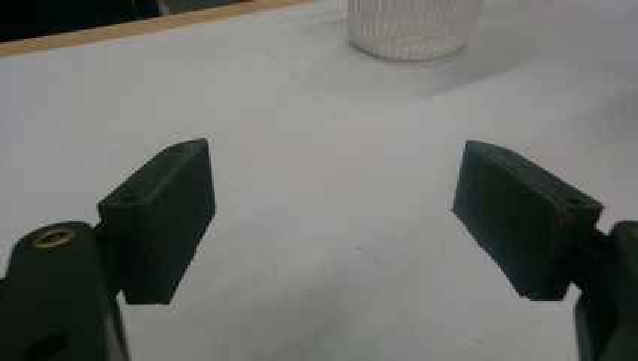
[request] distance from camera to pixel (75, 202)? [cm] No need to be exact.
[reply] 17 centimeters
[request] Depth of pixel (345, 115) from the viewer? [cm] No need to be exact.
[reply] 24 centimeters
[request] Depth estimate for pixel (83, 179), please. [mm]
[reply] 184 millimeters
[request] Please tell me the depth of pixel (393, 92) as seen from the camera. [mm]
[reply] 262 millimeters
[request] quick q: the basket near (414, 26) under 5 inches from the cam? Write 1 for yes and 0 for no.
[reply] 0
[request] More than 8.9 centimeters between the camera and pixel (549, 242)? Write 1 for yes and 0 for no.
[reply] 0
